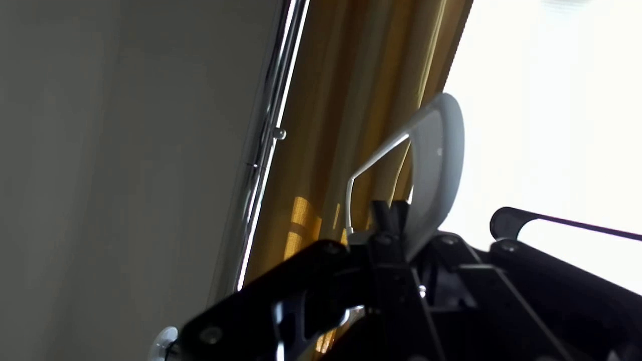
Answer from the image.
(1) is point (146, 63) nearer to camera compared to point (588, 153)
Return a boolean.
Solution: False
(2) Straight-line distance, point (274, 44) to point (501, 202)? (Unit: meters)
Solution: 1.036 m.
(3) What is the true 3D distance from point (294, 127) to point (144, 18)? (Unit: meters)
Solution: 0.669 m.
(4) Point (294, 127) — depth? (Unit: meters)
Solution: 1.146 m.
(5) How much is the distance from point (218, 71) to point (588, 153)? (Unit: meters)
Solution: 1.163 m.
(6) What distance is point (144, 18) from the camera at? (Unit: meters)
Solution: 1.267 m.
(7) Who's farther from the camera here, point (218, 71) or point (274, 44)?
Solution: Point (218, 71).
